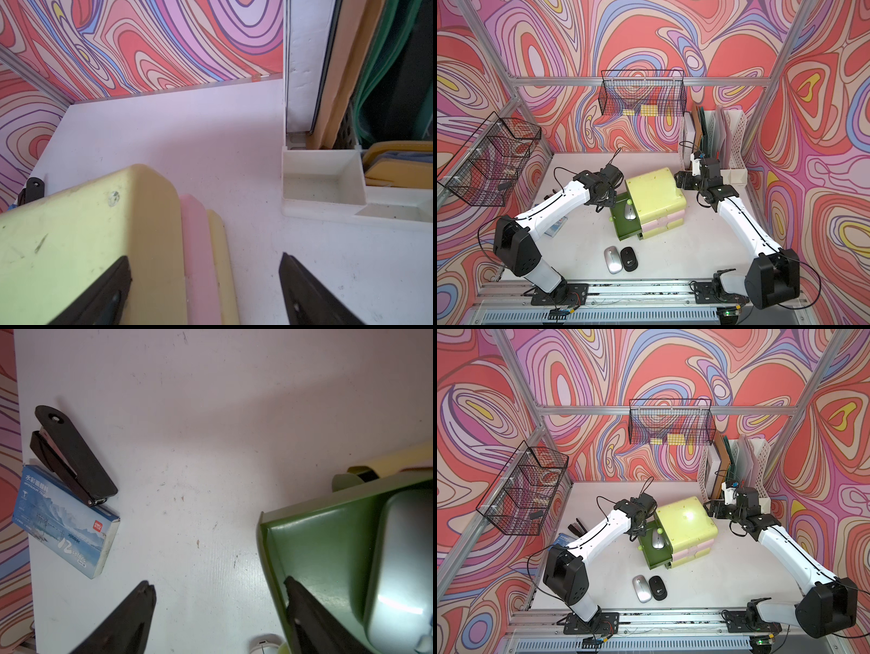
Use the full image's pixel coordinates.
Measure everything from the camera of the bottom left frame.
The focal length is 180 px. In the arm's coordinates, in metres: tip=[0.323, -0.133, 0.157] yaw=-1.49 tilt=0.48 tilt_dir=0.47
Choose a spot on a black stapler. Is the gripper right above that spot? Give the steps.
Black stapler: pixel (72, 456)
Spot straight below the gripper: (239, 526)
Error right in the picture ≈ -0.231 m
Error up in the picture ≈ 0.088 m
Picture right, in the arm's axes = (cos(yaw), sin(yaw)) = (cos(-1.49), sin(-1.49)) = (0.081, -0.997)
Picture up, in the arm's axes = (-sin(yaw), cos(yaw)) = (0.997, 0.081)
Move = error right * picture right + error up * picture up = -0.231 * (0.081, -0.997) + 0.088 * (0.997, 0.081) = (0.069, 0.237) m
Goal = tip + move = (0.323, -0.133) + (0.069, 0.237) = (0.392, 0.104) m
Distance to move = sqrt(0.069^2 + 0.237^2) = 0.247 m
Lined up (within 0.02 m)? 0.247 >= 0.02, so no
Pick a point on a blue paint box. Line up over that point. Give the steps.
Blue paint box: pixel (66, 520)
Spot straight below the gripper: (239, 526)
Error right in the picture ≈ -0.269 m
Error up in the picture ≈ -0.002 m
Picture right, in the arm's axes = (cos(yaw), sin(yaw)) = (cos(-1.49), sin(-1.49)) = (0.081, -0.997)
Picture up, in the arm's axes = (-sin(yaw), cos(yaw)) = (0.997, 0.081)
Move = error right * picture right + error up * picture up = -0.269 * (0.081, -0.997) + (-0.002) * (0.997, 0.081) = (-0.024, 0.268) m
Goal = tip + move = (0.323, -0.133) + (-0.024, 0.268) = (0.299, 0.135) m
Distance to move = sqrt((-0.024)^2 + 0.268^2) = 0.269 m
Lined up already (within 0.02 m)? 0.269 >= 0.02, so no
